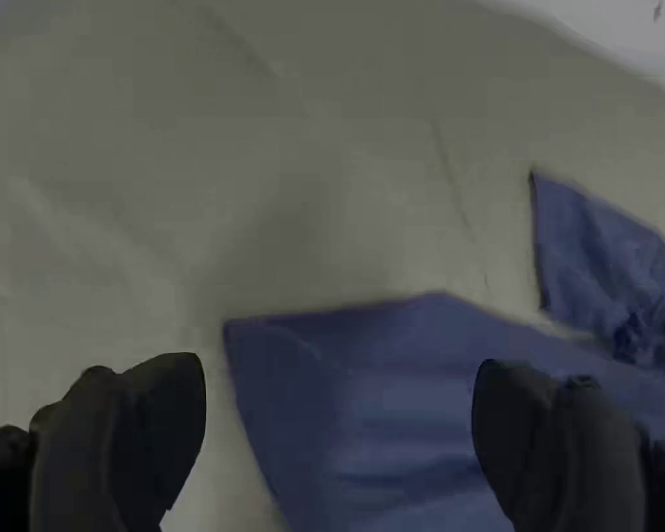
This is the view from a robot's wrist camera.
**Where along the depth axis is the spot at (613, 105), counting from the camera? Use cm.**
The depth is 43 cm.

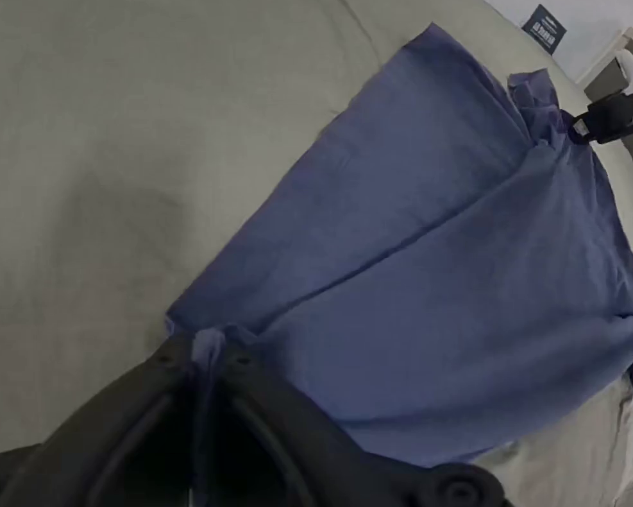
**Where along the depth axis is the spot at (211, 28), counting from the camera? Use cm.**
The depth is 18 cm.

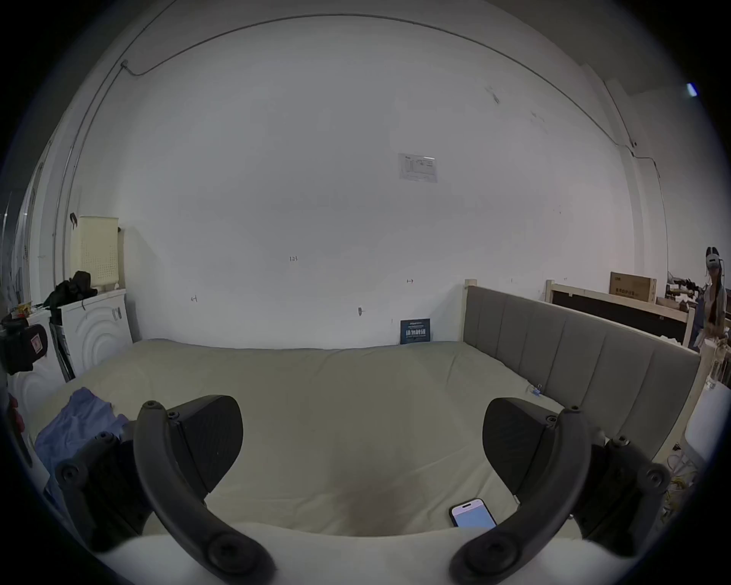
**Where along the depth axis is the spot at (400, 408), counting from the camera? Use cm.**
The depth is 59 cm.

